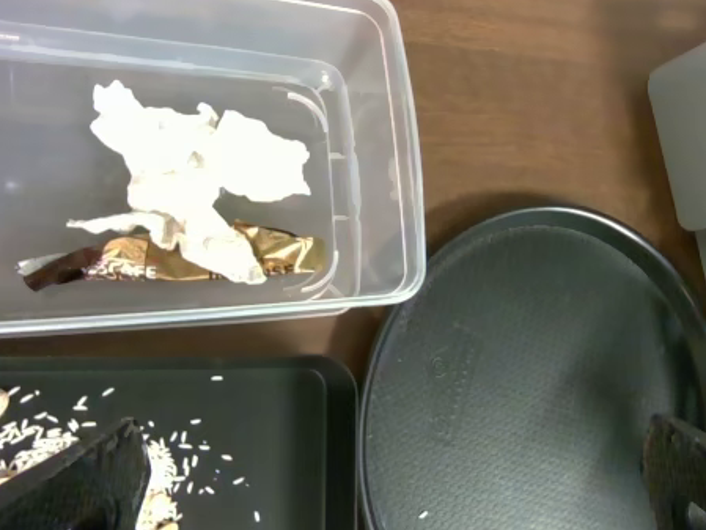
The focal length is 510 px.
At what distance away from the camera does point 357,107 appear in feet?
1.191

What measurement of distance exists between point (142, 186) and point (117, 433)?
0.810ft

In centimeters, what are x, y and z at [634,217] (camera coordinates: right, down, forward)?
(27.0, -4.5, 46.5)

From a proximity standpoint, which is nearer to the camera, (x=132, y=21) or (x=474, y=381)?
(x=132, y=21)

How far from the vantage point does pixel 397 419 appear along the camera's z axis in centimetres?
36.4

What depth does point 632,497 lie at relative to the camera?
40.8 cm

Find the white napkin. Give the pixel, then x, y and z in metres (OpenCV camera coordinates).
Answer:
(195, 175), at (-0.096, -0.055, 0.323)

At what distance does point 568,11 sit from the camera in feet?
1.599

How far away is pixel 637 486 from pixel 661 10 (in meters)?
0.493

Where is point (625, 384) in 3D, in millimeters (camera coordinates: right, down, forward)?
(238, 105, 426)

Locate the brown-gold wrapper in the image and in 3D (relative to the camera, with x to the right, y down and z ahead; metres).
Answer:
(148, 266), at (-0.118, 0.001, 0.307)

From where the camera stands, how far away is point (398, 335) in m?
0.375

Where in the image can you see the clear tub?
(368, 74)

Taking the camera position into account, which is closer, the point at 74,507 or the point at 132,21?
the point at 74,507

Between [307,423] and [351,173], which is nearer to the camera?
[307,423]

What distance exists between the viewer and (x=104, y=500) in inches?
3.38

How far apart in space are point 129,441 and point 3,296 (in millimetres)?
272

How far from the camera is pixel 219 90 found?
37.2cm

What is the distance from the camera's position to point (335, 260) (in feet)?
1.216

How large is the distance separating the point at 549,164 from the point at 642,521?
1.040 ft
